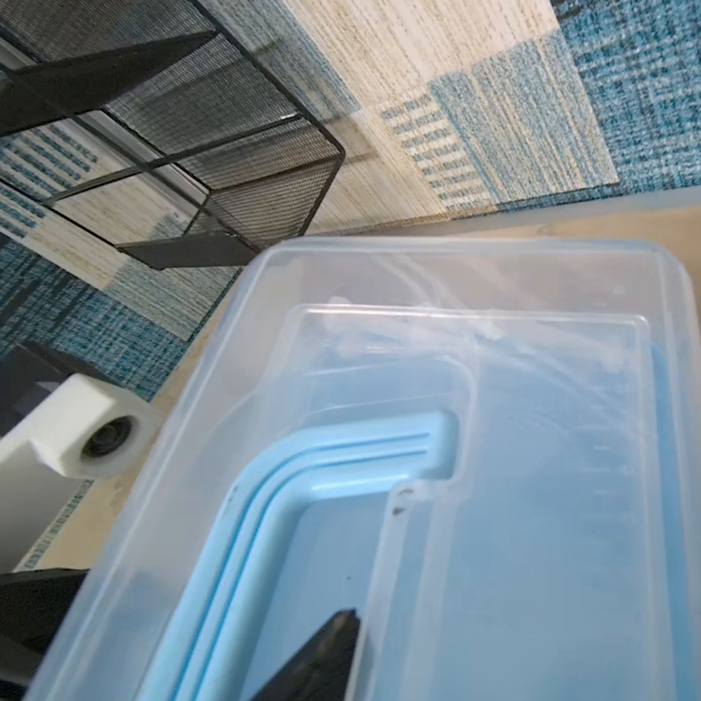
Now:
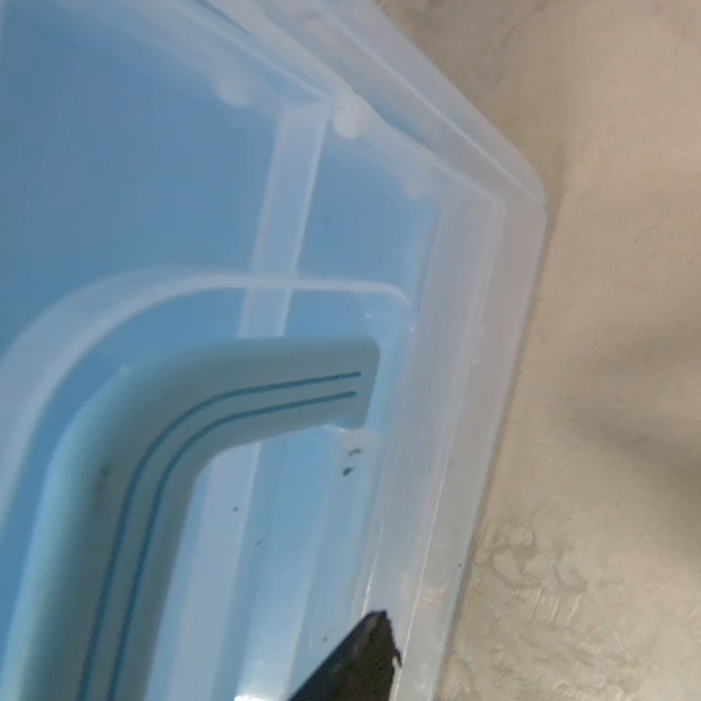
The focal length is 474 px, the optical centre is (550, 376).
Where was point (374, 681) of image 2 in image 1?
on the gripper
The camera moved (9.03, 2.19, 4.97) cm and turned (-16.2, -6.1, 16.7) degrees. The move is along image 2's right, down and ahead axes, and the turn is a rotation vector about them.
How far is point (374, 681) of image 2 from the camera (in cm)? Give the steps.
Same point in image 1: it moves with the camera, so can't triangulate
Estimated depth ≈ 8.5 cm
